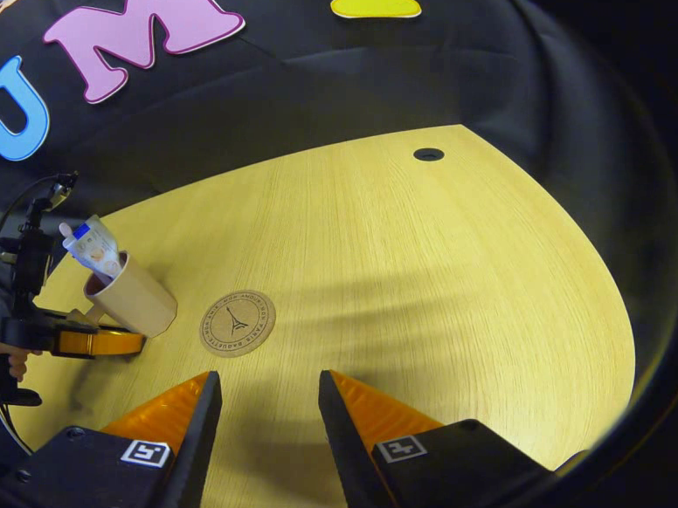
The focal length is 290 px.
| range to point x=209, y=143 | 51.0 cm |
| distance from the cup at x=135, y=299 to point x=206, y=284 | 10.9 cm |
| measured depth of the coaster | 28.7 cm |
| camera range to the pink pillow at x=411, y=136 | not in frame |
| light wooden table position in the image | x=446, y=281 |
